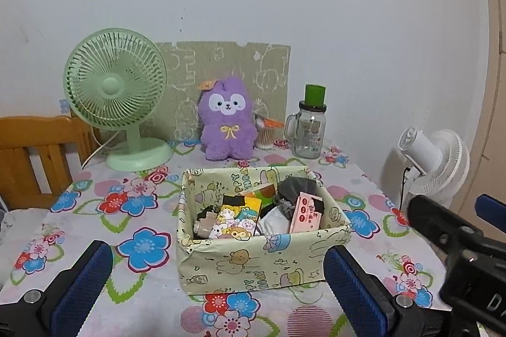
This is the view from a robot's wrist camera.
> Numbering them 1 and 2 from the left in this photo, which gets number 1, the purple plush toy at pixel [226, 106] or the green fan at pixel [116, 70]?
the green fan
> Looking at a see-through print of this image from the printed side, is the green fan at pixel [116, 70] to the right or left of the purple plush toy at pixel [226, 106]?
left
